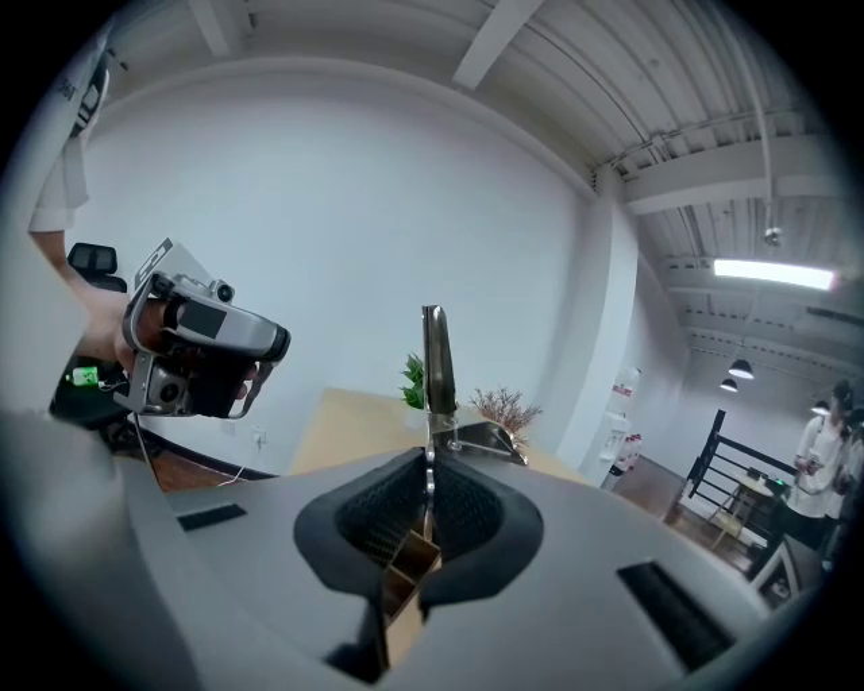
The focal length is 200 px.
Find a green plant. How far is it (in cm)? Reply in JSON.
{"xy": [412, 394], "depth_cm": 75.5}
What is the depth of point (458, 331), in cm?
109.2
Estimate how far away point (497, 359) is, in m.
1.206
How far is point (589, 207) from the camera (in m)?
1.235
